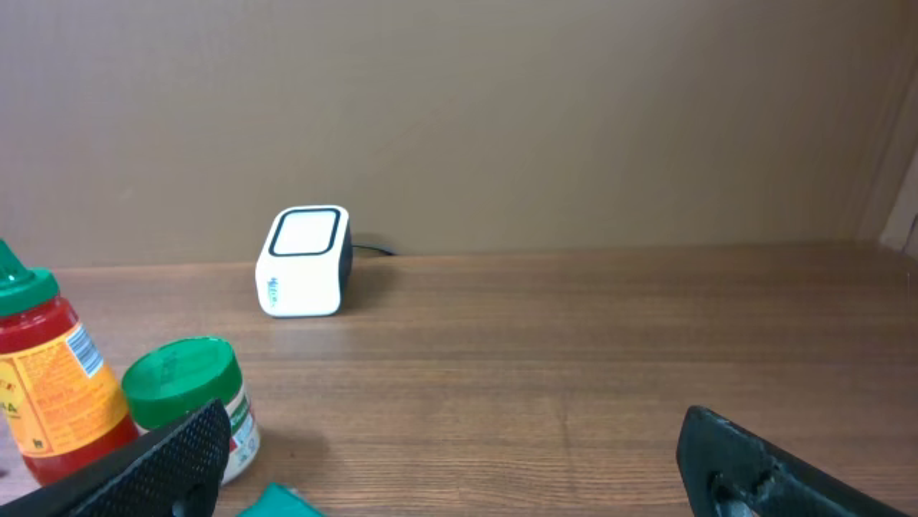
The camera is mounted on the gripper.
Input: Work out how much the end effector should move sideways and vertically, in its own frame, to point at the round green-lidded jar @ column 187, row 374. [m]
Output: 0.168 m left, 0.115 m down
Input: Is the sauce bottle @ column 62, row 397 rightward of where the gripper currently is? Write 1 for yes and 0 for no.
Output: 0
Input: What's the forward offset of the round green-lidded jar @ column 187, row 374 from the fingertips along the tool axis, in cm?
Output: 15.9 cm
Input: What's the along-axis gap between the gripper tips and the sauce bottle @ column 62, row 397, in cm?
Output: 13.9 cm
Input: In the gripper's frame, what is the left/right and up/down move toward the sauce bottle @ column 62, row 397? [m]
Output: 0.232 m left, 0.117 m down
